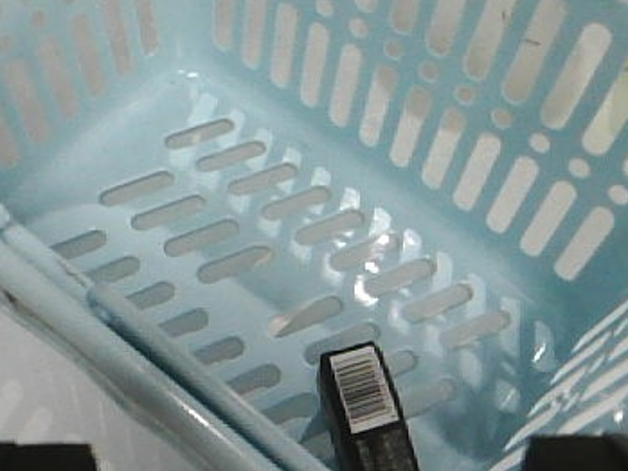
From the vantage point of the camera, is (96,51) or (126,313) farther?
(96,51)

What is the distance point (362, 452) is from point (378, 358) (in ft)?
0.123

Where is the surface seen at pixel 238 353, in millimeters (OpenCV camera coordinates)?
(-35, 54, 405)

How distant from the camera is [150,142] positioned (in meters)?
0.459

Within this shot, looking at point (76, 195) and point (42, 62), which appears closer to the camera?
point (42, 62)

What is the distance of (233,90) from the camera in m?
0.478

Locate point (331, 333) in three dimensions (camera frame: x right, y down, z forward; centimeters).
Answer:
(0.8, 4.6, 41.4)

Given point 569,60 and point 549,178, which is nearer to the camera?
point 569,60

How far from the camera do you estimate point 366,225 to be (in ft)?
1.461

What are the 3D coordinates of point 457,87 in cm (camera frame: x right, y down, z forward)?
(6.1, -6.3, 38.0)

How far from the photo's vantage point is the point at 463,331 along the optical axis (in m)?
0.420

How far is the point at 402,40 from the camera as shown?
0.383 meters

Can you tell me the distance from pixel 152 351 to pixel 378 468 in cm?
14.3

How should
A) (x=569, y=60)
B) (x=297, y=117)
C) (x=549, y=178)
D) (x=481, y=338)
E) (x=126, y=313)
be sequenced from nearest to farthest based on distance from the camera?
(x=126, y=313)
(x=569, y=60)
(x=549, y=178)
(x=481, y=338)
(x=297, y=117)

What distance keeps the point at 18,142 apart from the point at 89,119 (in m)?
0.044

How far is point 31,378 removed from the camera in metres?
0.398

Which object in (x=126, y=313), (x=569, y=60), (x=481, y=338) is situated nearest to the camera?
(x=126, y=313)

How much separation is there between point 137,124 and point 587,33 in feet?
0.773

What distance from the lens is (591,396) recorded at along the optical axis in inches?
11.82

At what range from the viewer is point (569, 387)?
347 millimetres

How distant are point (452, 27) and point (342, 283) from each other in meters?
0.132

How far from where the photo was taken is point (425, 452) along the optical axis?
389mm
